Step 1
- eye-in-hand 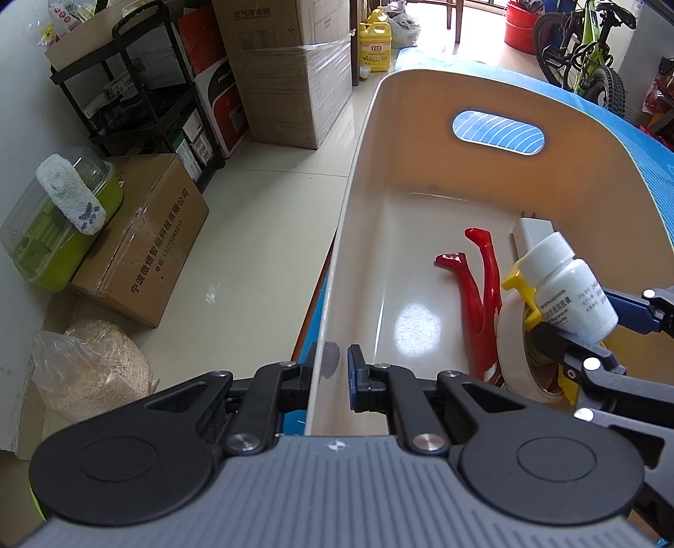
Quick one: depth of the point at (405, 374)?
approximately 0.093 m

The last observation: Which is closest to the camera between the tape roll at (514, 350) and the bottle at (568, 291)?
the bottle

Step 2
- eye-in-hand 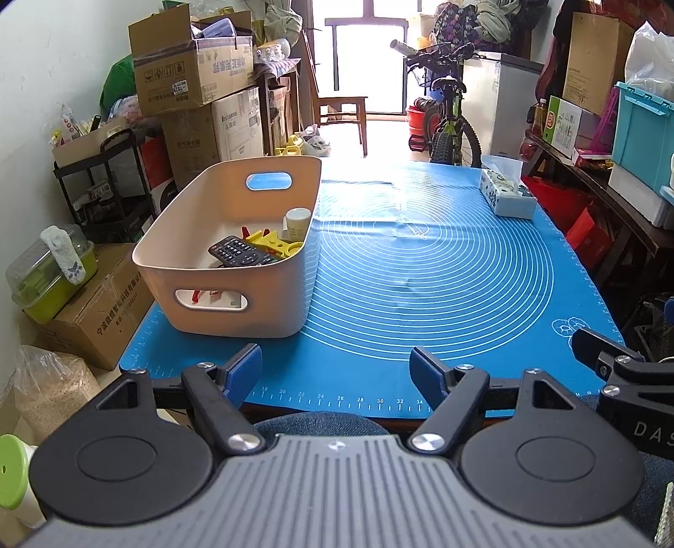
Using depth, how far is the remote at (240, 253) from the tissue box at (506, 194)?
approximately 0.487 m

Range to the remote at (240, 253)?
approximately 0.408 m

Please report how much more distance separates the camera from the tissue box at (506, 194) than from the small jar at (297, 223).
approximately 0.095 m

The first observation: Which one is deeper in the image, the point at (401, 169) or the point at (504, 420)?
the point at (401, 169)

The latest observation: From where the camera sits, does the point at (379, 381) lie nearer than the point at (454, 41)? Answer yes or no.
yes

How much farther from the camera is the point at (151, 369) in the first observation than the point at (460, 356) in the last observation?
0.329 m

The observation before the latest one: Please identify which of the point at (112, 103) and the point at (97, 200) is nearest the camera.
the point at (97, 200)

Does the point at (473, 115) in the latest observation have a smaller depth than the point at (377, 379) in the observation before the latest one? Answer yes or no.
no

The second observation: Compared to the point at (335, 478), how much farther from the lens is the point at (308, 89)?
approximately 1.801 m

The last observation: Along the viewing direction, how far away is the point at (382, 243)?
approximately 0.491 m

